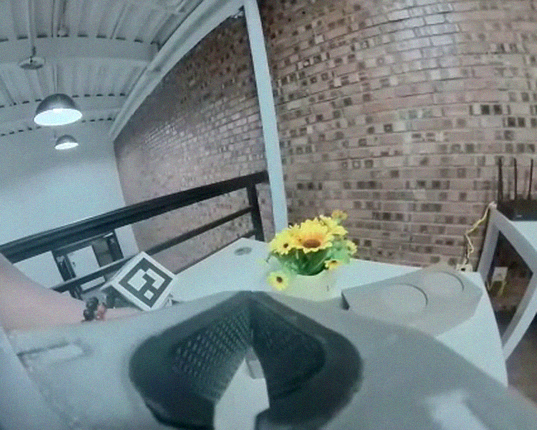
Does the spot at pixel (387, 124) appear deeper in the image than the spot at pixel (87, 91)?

No

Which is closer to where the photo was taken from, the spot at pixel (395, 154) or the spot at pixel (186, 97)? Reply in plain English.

Going with the spot at pixel (395, 154).

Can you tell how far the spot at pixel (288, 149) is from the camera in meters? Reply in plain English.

Approximately 1.25 meters.

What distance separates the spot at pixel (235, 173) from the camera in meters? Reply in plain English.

Looks like 1.62 meters.

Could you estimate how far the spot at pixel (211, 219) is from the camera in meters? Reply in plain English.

Its depth is about 2.05 meters.

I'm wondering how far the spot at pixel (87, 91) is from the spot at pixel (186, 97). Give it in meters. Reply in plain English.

Close to 2.68 meters.

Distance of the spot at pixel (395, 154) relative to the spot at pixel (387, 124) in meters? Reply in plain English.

That's roughly 0.17 meters.

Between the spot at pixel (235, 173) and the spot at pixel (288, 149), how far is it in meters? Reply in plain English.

They're about 0.57 meters apart.

